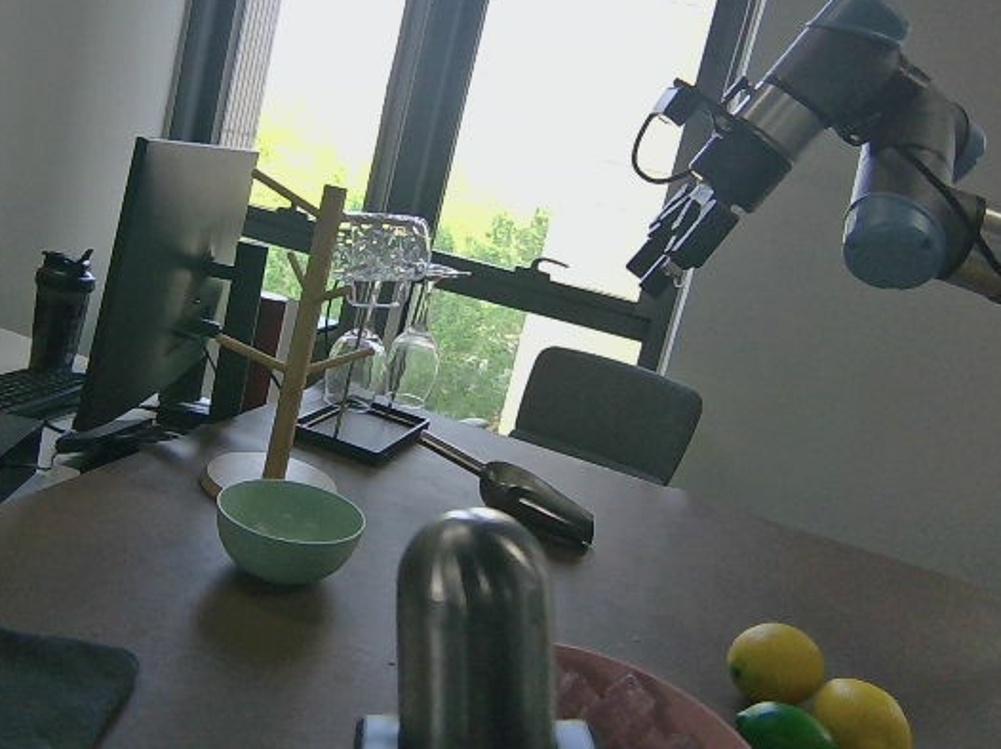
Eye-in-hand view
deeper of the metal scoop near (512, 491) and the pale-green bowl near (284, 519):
The metal scoop.
